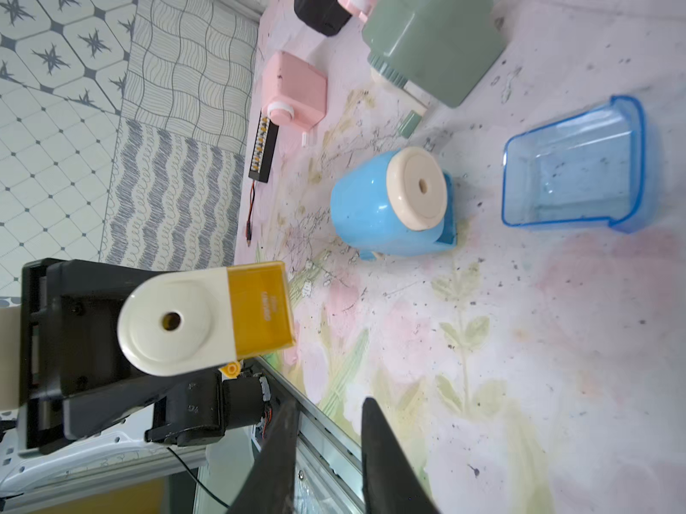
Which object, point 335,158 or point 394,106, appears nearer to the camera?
point 394,106

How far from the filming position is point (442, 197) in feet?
0.62

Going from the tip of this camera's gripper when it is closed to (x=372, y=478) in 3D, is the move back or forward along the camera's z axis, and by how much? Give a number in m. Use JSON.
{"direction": "back", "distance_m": 0.024}

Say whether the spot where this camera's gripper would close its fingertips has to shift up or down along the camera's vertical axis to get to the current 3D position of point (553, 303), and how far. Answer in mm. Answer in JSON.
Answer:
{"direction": "up", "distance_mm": 24}

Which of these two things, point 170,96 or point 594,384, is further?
point 170,96

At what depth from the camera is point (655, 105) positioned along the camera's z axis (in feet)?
0.49

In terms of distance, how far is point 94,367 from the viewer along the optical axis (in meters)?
0.16

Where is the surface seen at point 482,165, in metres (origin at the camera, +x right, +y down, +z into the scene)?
(0.100, -0.062, 0.214)

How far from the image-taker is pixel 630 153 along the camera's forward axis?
0.15 m

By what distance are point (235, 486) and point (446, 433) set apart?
0.48 metres

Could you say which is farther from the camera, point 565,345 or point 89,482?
point 89,482

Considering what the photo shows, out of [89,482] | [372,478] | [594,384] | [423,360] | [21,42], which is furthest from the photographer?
[89,482]

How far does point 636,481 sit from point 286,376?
1.158 feet

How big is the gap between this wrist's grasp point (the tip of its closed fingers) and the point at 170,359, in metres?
0.09

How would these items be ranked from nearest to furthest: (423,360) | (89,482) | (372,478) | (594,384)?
(372,478) < (594,384) < (423,360) < (89,482)

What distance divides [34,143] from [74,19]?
0.789 feet

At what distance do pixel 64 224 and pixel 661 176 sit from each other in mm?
767

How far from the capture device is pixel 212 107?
0.67 meters

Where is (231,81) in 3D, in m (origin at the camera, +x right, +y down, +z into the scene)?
(-0.279, -0.408, 0.692)

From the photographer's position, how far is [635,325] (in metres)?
0.15

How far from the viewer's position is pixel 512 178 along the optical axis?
7.76 inches

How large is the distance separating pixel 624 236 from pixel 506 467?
0.14m

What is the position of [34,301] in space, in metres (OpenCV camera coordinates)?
(-0.179, 0.024, 0.156)

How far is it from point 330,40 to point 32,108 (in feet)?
1.79

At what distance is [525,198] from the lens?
19.0 centimetres

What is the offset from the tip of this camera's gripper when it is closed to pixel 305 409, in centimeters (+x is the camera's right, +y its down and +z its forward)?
(-4.3, 13.1, 27.0)

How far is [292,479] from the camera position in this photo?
0.08 m
